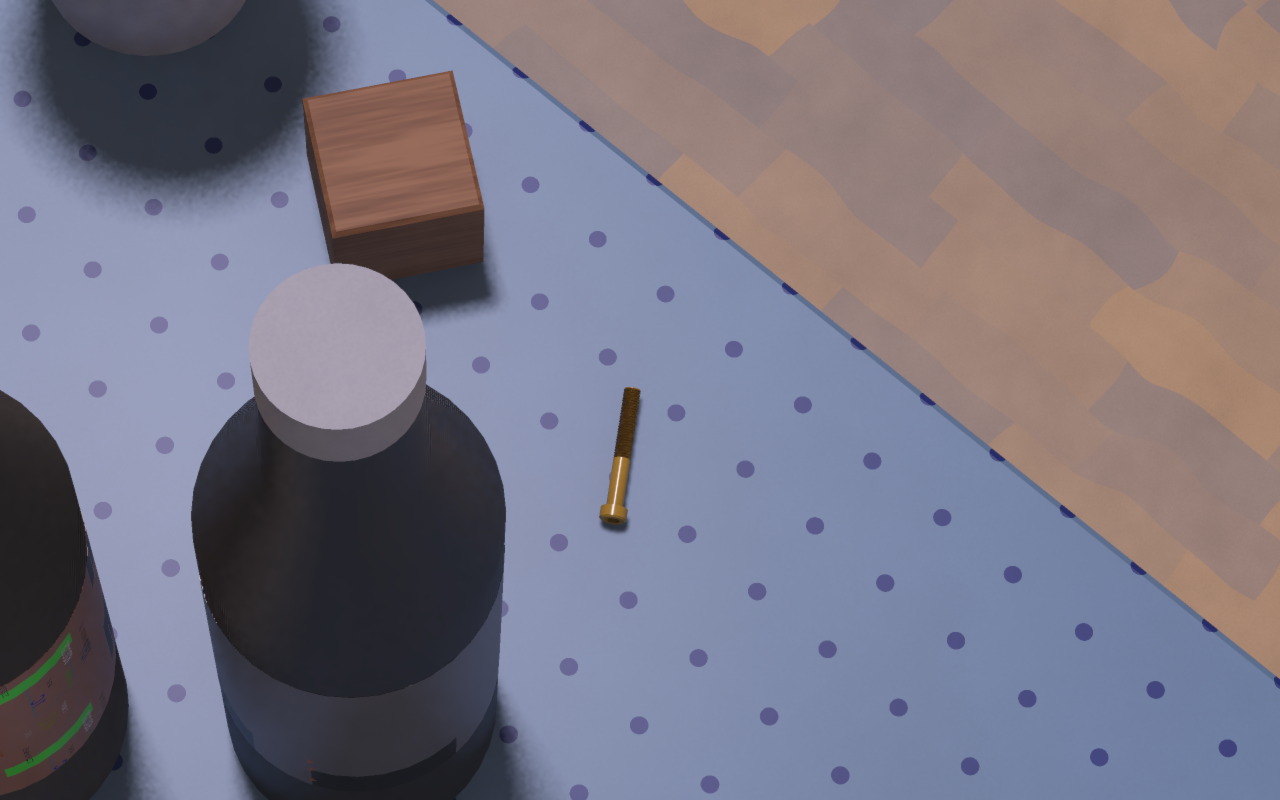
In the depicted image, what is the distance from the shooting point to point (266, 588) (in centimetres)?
76.7

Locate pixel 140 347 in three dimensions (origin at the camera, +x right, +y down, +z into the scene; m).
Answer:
(-0.114, -0.012, 0.944)

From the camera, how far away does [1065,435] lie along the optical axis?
1799 millimetres

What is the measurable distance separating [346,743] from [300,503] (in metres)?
0.108

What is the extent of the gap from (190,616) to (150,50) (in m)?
0.137

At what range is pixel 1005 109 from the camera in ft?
6.066

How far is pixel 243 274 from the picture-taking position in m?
0.951

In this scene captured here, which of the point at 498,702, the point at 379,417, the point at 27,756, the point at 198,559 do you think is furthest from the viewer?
the point at 498,702

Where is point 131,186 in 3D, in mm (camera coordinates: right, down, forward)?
(-118, -49, 957)

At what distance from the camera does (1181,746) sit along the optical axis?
3.033 ft

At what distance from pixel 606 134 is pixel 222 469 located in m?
1.075

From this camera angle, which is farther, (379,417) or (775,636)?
(775,636)

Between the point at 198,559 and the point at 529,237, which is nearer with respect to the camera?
the point at 198,559

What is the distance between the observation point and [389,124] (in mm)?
928

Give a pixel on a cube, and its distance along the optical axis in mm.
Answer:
[395,176], 924 mm

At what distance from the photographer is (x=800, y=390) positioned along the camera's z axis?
94.8 centimetres

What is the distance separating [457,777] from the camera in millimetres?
898

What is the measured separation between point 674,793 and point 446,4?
0.979m
